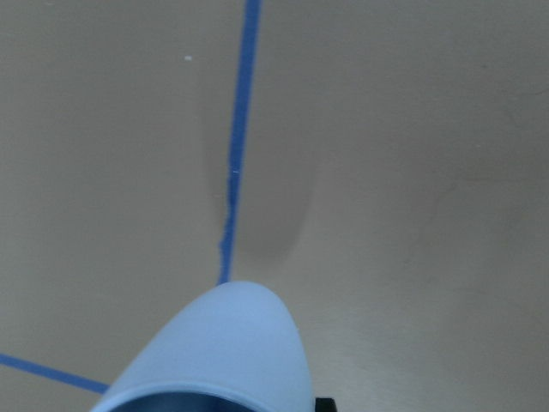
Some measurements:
Query: What distance is there between the cup seen at x=224, y=344 and pixel x=50, y=198? (Unit: centimetres)
Result: 22.5
Query: Compute the depth of the cup seen at x=224, y=344 in camera coordinates. (Unit: centimetres)
Result: 12.7
Query: Quick one: how much further out is pixel x=50, y=198 than pixel x=458, y=306? (Unit: centimetres)
Result: 3.8
Query: For this image, determine the depth of pixel x=466, y=185. (Unit: centimetres)
Result: 23.7
